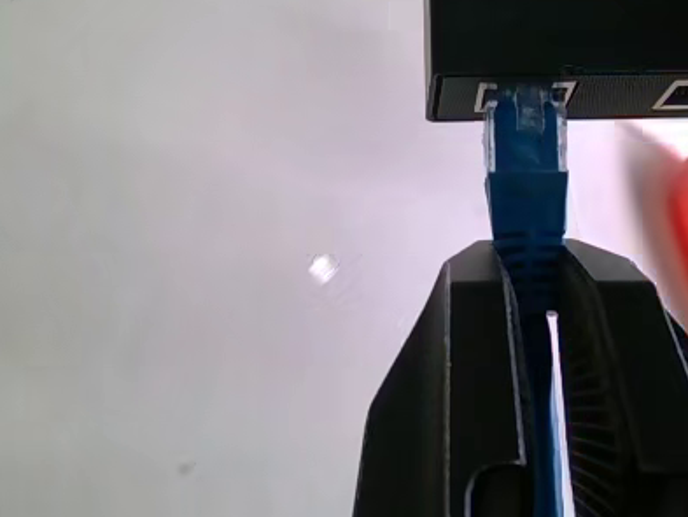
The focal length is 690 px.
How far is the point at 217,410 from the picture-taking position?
0.485ft

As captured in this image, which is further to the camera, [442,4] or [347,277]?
[347,277]

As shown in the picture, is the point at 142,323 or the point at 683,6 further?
the point at 142,323

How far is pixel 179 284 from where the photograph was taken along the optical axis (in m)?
0.15

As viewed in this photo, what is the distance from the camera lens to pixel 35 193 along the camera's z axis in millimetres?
135

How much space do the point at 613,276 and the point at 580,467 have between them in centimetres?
2.3

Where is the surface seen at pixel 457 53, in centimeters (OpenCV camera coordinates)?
(1.5, -2.8, 9.0)

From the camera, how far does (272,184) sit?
181mm

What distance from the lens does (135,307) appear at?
0.14 metres

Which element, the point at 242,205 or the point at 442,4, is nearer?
the point at 442,4

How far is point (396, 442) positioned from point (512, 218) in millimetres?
40

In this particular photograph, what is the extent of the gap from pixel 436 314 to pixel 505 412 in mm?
18

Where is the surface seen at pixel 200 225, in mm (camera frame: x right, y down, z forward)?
(-32, -8, 160)

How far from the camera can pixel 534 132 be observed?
9.2cm

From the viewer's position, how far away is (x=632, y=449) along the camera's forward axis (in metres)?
0.06

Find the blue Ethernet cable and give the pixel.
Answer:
(529, 146)

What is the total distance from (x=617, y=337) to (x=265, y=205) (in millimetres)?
120

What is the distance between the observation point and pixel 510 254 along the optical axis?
9.3cm
